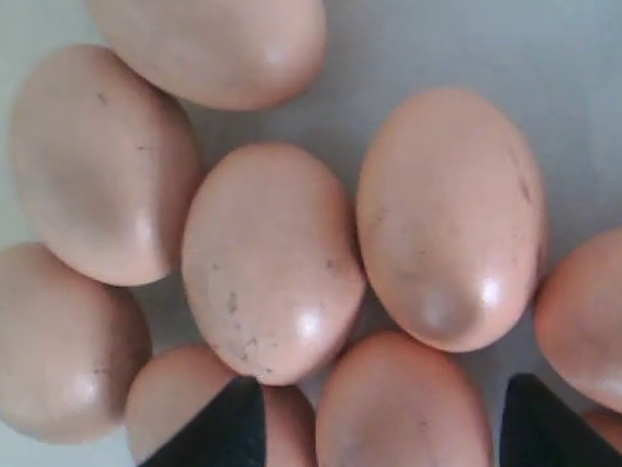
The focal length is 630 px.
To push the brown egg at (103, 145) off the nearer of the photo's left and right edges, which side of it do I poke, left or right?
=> right
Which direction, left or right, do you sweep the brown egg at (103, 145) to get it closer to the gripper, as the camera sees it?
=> right
